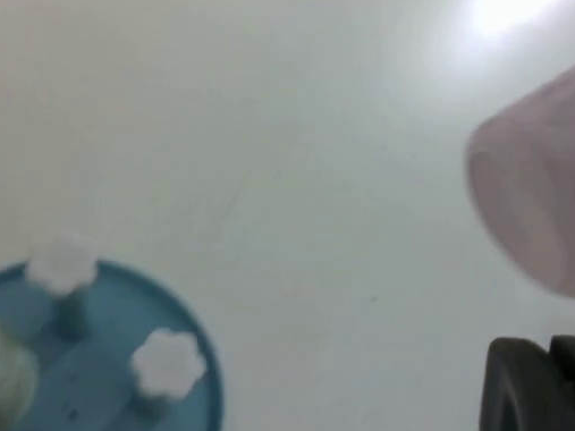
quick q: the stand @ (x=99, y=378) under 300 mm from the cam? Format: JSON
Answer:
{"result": false}
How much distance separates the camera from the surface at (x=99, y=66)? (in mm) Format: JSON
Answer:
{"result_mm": 555}
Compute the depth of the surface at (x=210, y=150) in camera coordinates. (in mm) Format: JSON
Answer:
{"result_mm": 547}
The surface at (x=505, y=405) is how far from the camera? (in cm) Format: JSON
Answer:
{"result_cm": 10.0}
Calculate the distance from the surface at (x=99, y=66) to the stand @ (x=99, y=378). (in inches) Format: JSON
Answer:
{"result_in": 9.9}
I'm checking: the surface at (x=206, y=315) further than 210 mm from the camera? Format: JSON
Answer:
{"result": true}
